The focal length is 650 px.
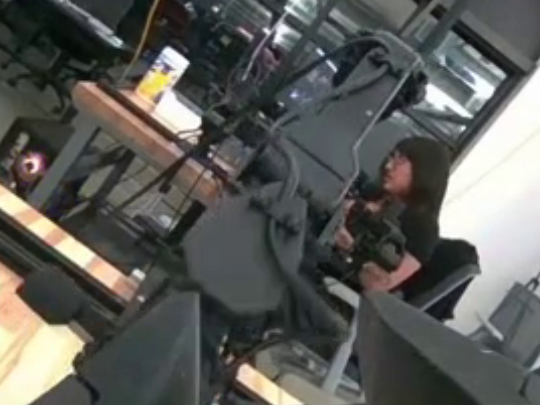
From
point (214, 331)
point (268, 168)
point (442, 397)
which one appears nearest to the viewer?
point (442, 397)

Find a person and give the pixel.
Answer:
[401, 216]

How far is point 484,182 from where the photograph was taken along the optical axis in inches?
154.64

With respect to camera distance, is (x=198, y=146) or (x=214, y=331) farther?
(x=198, y=146)

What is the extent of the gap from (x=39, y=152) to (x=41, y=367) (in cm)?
197.5

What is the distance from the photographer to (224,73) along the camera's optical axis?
12.914 ft

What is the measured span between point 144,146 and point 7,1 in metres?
3.069

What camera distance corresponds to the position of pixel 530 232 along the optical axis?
383.0 cm

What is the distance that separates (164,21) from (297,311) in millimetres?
3782

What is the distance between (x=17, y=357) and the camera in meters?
0.551

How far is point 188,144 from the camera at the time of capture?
78.66 inches

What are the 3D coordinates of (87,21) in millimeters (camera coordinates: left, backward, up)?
(1065, -3737, 1053)

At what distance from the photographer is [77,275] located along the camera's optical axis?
0.730m

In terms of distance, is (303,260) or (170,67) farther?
(170,67)

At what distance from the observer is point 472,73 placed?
4.188 metres

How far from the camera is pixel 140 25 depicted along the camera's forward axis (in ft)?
12.816

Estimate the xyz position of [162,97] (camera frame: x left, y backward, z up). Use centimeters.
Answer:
(38.8, -231.3, 37.3)

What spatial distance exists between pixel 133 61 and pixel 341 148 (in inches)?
136.95
